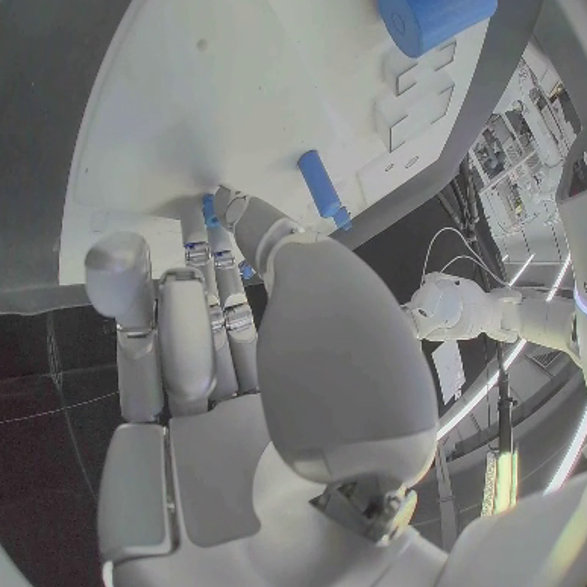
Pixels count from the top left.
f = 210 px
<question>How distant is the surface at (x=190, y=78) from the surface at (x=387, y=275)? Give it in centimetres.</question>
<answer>Somewhere around 83.3cm.</answer>
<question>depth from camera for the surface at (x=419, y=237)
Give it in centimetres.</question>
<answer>Roughly 71.1cm from the viewpoint.</answer>
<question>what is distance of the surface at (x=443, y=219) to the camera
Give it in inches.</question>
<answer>The depth is 26.0in.</answer>
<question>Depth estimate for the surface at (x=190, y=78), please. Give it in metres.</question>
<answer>About 0.059m.</answer>
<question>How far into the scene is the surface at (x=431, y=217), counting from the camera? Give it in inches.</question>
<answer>I'd estimate 26.7in.</answer>
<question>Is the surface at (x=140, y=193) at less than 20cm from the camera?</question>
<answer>Yes.</answer>
